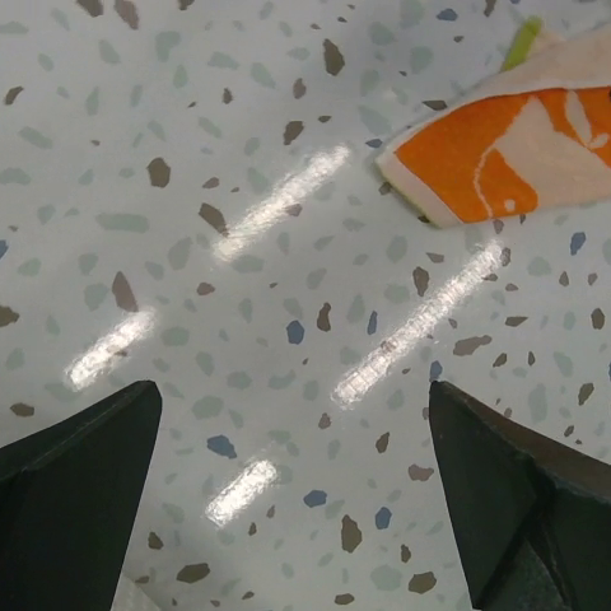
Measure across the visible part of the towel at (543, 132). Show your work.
Actual size ≈ 11.1 cm
Edges: (515, 61), (572, 204)
Size in the image = √((572 − 515)² + (204 − 61)²) = 154 px
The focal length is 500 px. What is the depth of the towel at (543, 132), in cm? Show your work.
Depth = focal length × actual size ÷ size in the image = 500 × 11.1 ÷ 154 = 36.0 cm
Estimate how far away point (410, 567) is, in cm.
35.2
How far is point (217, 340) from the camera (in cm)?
32.4
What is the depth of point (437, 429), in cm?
14.0
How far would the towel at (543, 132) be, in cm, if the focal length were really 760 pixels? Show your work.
Depth = focal length × actual size ÷ size in the image = 760 × 11.1 ÷ 154 = 54.8 cm
